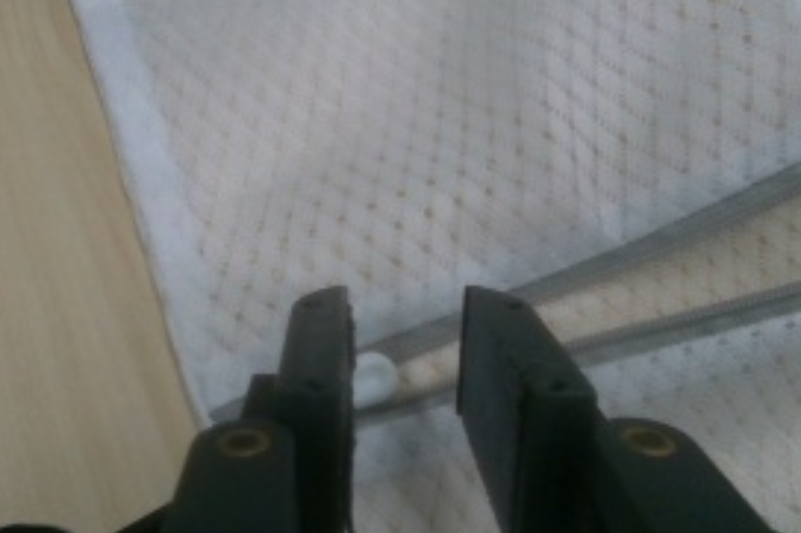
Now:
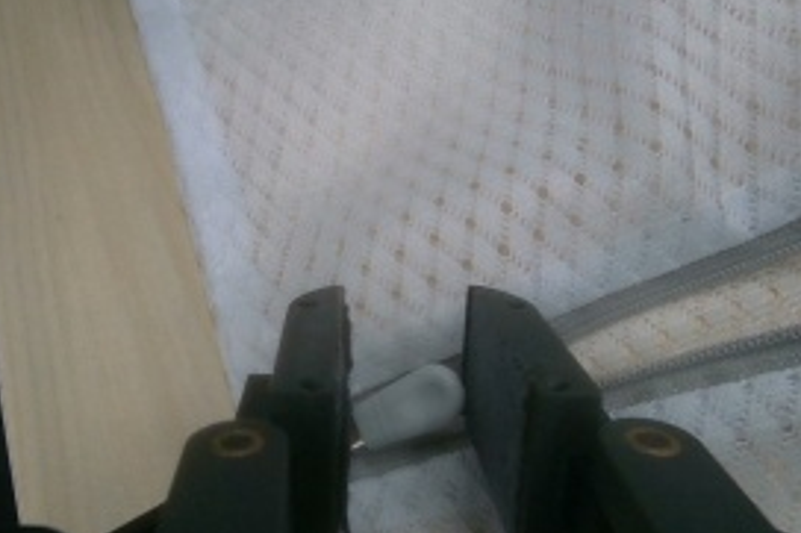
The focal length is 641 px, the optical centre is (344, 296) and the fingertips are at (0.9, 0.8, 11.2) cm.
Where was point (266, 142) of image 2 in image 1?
[210, 144]
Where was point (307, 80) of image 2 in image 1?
[249, 91]
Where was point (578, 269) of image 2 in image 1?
[488, 267]
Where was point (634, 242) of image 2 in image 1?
[532, 246]
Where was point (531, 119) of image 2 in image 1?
[447, 139]
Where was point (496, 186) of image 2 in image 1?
[419, 195]
